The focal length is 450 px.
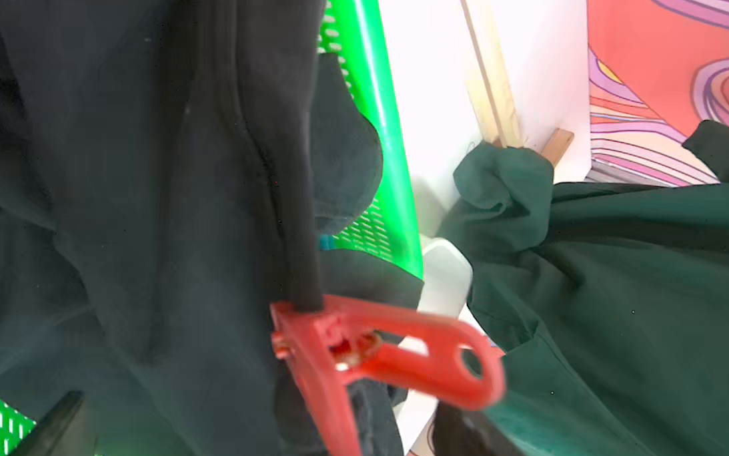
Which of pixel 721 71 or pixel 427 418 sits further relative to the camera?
pixel 427 418

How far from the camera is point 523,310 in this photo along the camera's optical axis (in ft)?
1.59

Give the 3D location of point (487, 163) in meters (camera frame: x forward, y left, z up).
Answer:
(0.557, -0.133, 0.074)

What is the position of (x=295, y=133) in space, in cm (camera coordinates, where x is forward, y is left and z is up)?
(9.3, 1.5, 1.9)

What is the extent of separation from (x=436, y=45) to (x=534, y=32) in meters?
0.20

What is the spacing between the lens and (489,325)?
0.52m

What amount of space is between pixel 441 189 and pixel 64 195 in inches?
18.88

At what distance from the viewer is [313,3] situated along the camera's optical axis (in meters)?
0.10

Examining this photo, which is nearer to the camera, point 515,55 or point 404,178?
point 404,178

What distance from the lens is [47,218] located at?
11.5 cm

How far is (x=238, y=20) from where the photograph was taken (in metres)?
0.09

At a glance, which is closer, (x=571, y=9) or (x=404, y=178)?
(x=404, y=178)

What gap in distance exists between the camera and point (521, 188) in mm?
546

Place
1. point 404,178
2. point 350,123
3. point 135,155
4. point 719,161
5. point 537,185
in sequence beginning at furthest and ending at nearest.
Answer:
point 719,161 → point 537,185 → point 404,178 → point 350,123 → point 135,155

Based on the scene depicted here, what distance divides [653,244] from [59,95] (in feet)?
2.01

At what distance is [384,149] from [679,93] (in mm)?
664

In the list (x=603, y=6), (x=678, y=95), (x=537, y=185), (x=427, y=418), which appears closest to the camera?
(x=537, y=185)

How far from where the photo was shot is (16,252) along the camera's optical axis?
0.434 ft

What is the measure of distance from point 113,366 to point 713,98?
82.6cm

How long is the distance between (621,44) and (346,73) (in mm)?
634

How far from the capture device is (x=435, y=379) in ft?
0.29

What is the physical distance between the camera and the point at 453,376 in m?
0.09

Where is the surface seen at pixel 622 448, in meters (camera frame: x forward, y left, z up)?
(0.408, -0.180, -0.147)
